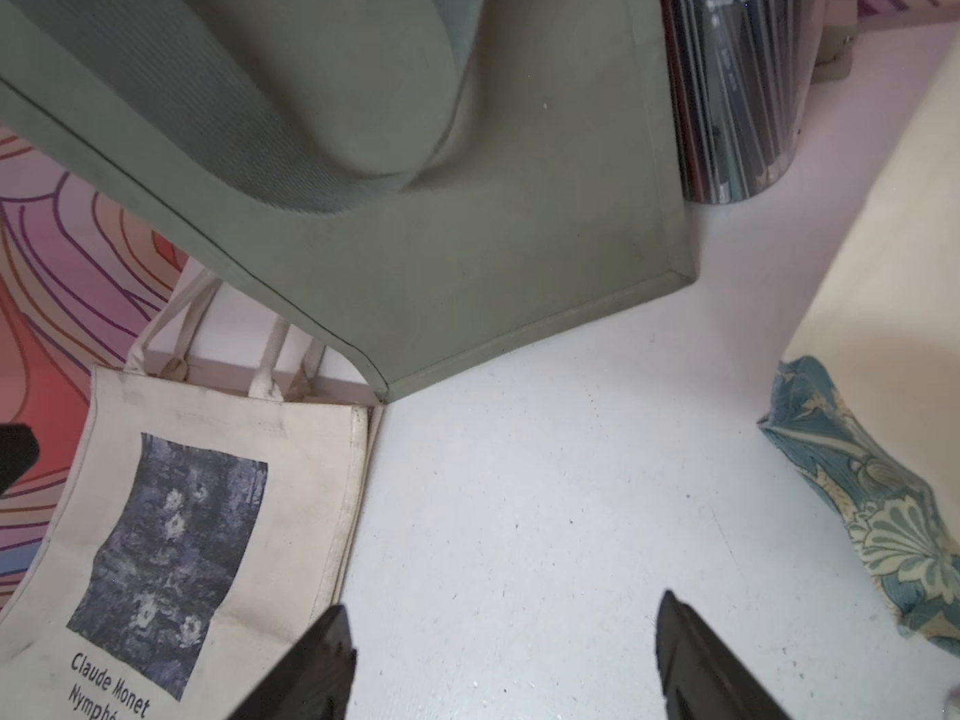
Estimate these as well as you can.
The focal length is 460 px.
- the grey-green bag near (216, 85) left-right relation to gripper: Left.
- end effector tip to the canvas bag near (189, 566) distance: 0.410 meters.
- gripper line to the grey-green bag near (216, 85), vertical (wrist cam): Up by 0.099 meters.
